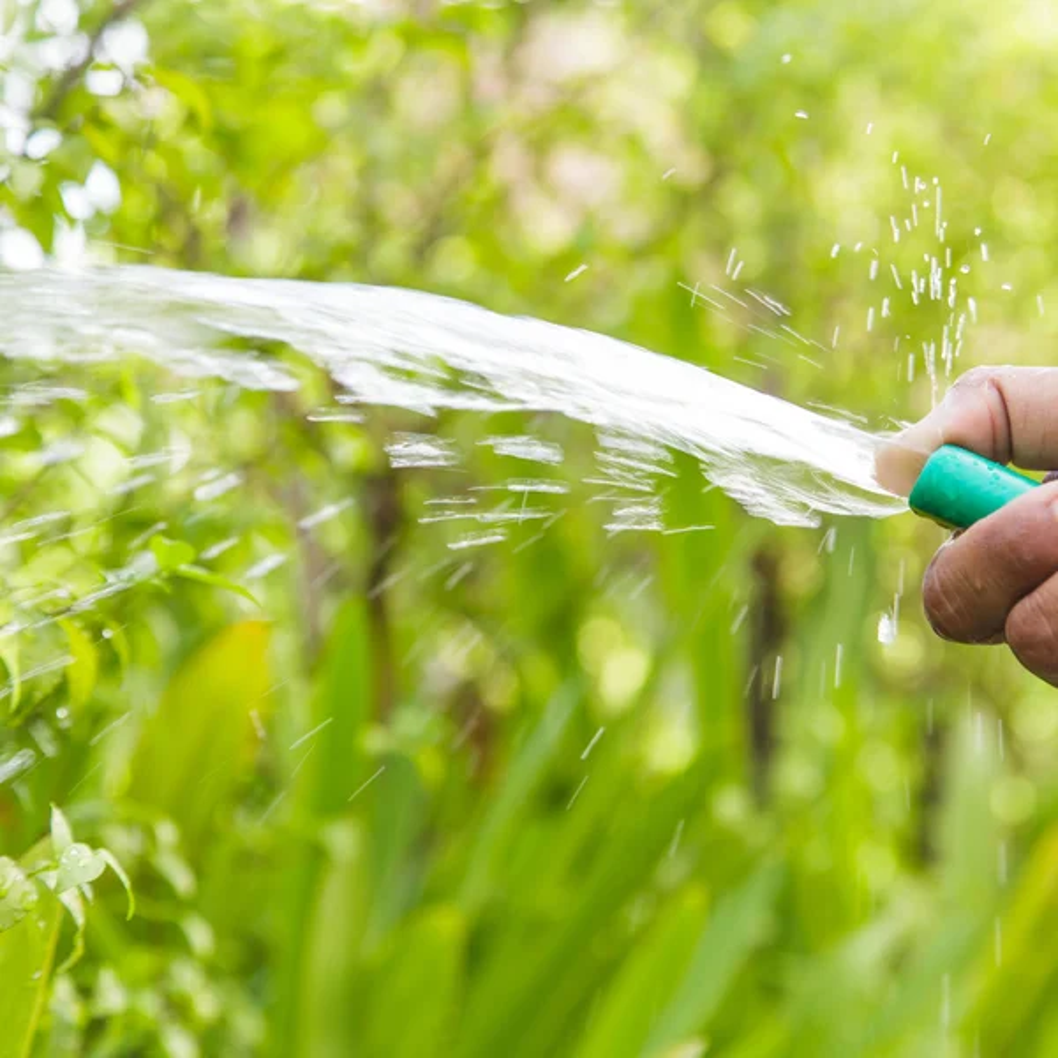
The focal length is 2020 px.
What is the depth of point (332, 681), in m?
0.98
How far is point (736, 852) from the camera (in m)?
1.08
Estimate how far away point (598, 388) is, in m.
0.69
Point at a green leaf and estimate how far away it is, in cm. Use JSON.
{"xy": [203, 730], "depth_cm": 86.6}
